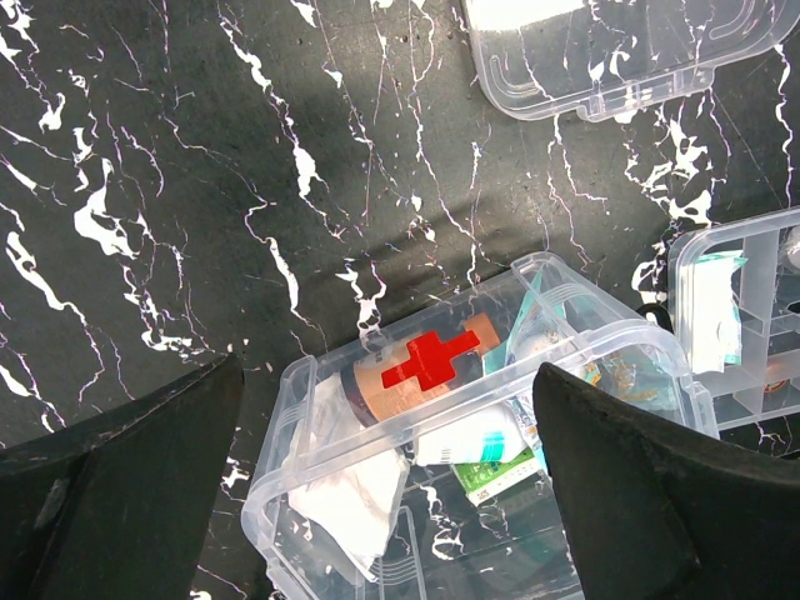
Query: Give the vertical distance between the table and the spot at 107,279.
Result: 0.0 inches
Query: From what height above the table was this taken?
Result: 11.6 inches
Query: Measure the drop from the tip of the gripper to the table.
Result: 6.5 inches
